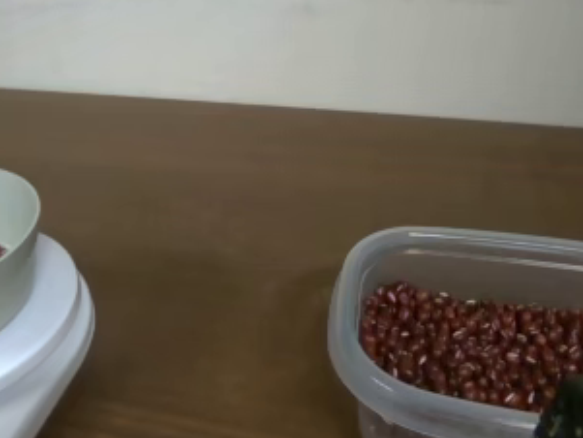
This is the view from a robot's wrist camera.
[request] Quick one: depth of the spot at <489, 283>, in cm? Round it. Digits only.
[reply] 31
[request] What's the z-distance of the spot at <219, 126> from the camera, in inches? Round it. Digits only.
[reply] 23
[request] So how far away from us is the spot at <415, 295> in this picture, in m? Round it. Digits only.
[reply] 0.31
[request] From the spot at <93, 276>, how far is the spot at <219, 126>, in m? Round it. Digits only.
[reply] 0.23
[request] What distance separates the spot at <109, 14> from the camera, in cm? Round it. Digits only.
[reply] 60
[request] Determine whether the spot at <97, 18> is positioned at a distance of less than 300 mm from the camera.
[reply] No
